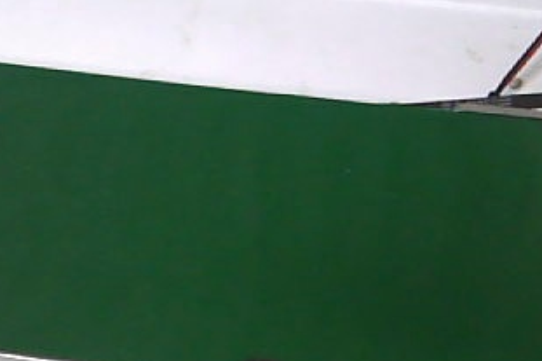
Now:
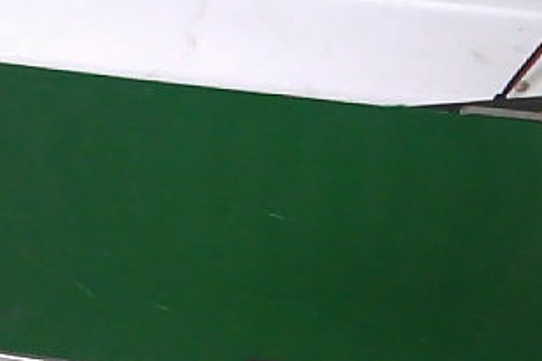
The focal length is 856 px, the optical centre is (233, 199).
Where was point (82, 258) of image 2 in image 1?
[77, 257]
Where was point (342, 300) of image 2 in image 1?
[336, 298]
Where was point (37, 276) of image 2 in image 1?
[31, 274]
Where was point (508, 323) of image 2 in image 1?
[501, 319]
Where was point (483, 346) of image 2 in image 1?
[477, 342]
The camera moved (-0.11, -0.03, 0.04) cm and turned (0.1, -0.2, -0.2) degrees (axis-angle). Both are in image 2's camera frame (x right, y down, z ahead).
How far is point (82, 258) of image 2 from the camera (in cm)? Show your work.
Same point in image 1: (77, 257)
Lens distortion: small
With the camera's turn undone = (77, 257) rotated by (-0.1, 0.2, 0.2) degrees = (80, 258)
Shift in x = 80 - 82 = -2 px, too small to triangulate
Depth ≈ 34.3 cm
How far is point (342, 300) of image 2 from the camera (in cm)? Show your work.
Same point in image 1: (336, 298)
Lens distortion: small
With the camera's turn undone = (336, 298) rotated by (-0.1, 0.2, 0.2) degrees = (339, 300)
Shift in x = 339 - 342 = -3 px, too small to triangulate
Depth ≈ 33.0 cm
